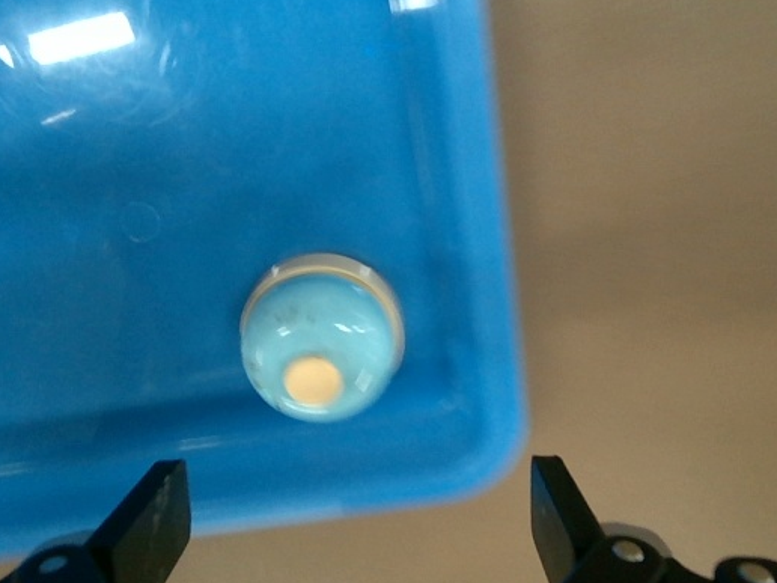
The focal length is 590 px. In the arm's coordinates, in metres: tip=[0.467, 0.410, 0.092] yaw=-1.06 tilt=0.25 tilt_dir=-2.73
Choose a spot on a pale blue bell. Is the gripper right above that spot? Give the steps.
Pale blue bell: at (321, 339)
Spot straight below the gripper: (370, 362)
Offset right in the image ≈ -0.017 m
Offset up in the image ≈ 0.011 m
Image right, in the arm's axes = (cos(yaw), sin(yaw)) = (cos(-1.06), sin(-1.06)) = (0.489, -0.872)
Image up, in the arm's axes = (-sin(yaw), cos(yaw)) = (0.872, 0.489)
Move = offset right × image right + offset up × image up = -0.017 × (0.489, -0.872) + 0.011 × (0.872, 0.489) = (0.001, 0.020) m
New position = tip + move = (0.467, 0.410) + (0.001, 0.020) = (0.468, 0.430) m
Distance to move = √(0.001² + 0.020²) = 0.02002 m
Lined up (within 0.02 m)? 0.02002 ≥ 0.02, so no
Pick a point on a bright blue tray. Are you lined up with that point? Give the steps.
Bright blue tray: at (95, 164)
Spot straight below the gripper: (370, 362)
Offset right in the image ≈ -0.107 m
Offset up in the image ≈ 0.069 m
Image right, in the arm's axes = (cos(yaw), sin(yaw)) = (cos(-1.06), sin(-1.06)) = (0.489, -0.872)
Image up, in the arm's axes = (-sin(yaw), cos(yaw)) = (0.872, 0.489)
Move = offset right × image right + offset up × image up = -0.107 × (0.489, -0.872) + 0.069 × (0.872, 0.489) = (0.008, 0.127) m
New position = tip + move = (0.467, 0.410) + (0.008, 0.127) = (0.475, 0.537) m
Distance to move = √(0.008² + 0.127²) = 0.127 m
Lined up (within 0.02 m)? 0.127 ≥ 0.02, so no
